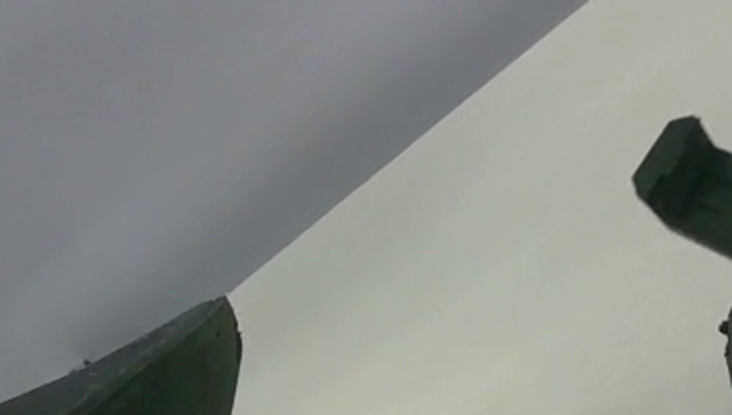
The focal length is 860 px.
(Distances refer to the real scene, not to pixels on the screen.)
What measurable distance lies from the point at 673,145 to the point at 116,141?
51.9 cm

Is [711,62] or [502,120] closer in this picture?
[711,62]

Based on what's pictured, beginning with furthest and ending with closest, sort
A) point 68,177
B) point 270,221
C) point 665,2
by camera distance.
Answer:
point 270,221 → point 68,177 → point 665,2

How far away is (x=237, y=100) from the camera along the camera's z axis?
680mm

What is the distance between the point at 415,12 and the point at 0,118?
307 mm

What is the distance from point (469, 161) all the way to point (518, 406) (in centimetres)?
20.4

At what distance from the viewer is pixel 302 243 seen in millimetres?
692

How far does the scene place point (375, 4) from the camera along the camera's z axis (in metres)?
0.663

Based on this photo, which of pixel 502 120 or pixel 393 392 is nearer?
pixel 393 392

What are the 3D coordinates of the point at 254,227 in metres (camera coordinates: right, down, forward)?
(-0.091, 0.017, 0.750)

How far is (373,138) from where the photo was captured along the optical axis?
2.403ft

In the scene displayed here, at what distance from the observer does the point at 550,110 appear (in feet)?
1.983

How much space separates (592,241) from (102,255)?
0.409m

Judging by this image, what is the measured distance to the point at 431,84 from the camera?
71.6cm

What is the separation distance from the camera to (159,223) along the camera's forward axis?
0.725 m

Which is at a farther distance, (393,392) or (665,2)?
(665,2)

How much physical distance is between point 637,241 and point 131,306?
45.4 cm

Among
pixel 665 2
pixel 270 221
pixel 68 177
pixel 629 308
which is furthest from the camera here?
pixel 270 221

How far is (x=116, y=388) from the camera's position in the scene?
106 mm

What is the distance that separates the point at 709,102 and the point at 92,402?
496 millimetres

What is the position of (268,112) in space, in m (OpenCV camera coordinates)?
(-0.073, -0.075, 0.693)

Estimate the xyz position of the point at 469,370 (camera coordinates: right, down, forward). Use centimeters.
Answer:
(6.4, 10.0, 52.2)

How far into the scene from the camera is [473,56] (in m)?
0.712
